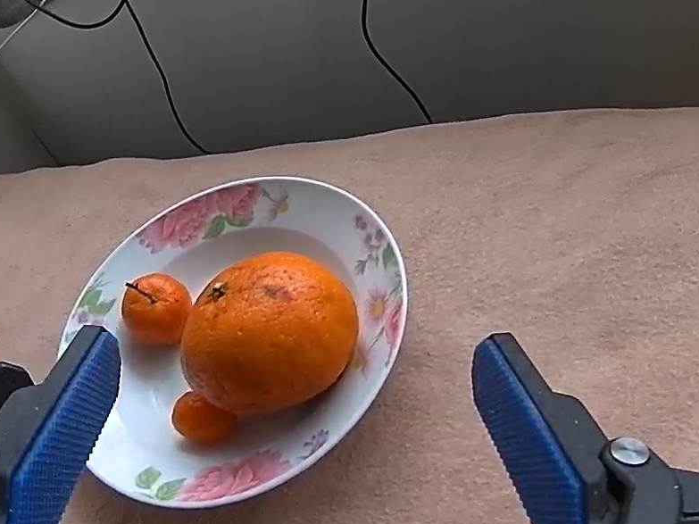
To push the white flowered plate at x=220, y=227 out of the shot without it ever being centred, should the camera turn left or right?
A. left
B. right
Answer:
B.
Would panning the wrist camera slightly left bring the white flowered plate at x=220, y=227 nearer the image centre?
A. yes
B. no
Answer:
A.
